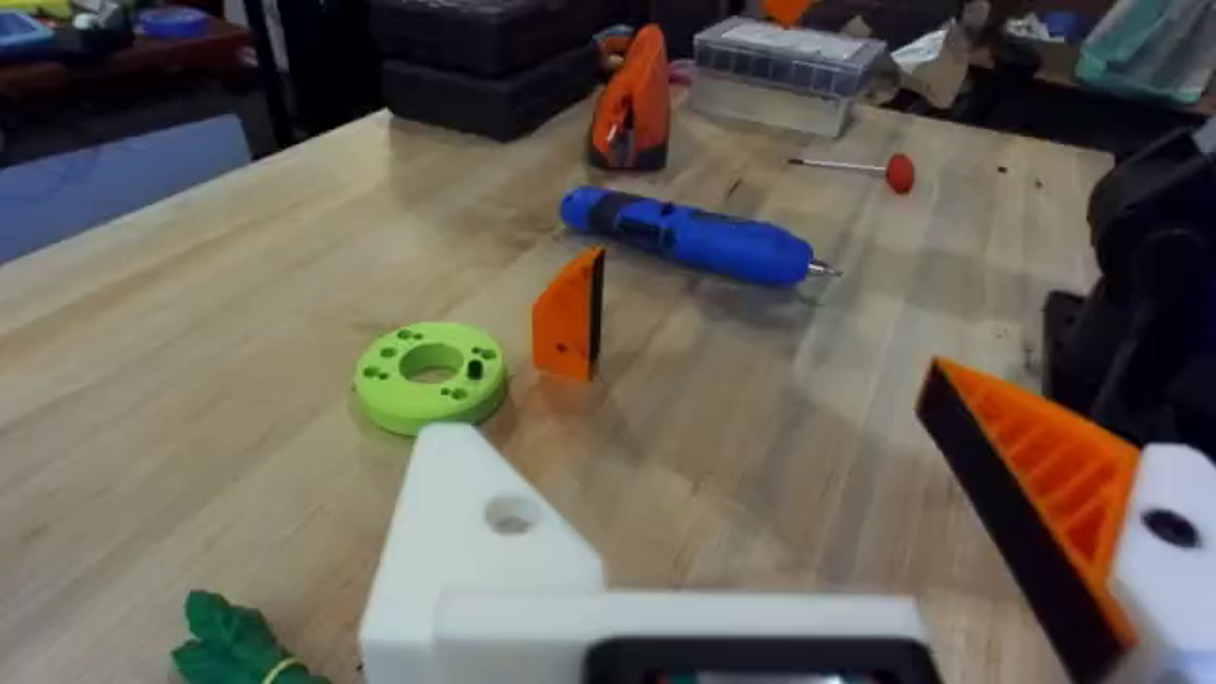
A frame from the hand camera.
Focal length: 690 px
> From the image, estimate how long the screwdriver at pixel [688, 236] really is. Report lengths in cm.
22.2 cm, roughly.
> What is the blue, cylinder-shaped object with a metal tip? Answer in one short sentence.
It looks like a powered screwdriver.
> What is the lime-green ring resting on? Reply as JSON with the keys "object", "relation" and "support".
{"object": "lime-green ring", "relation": "on", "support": "wooden tabletop"}
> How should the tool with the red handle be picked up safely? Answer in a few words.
By the handle, not the tip.
> I'm curious how wide the screwdriver at pixel [688, 236] is. Report lengths in cm.
Maybe 4.6 cm.
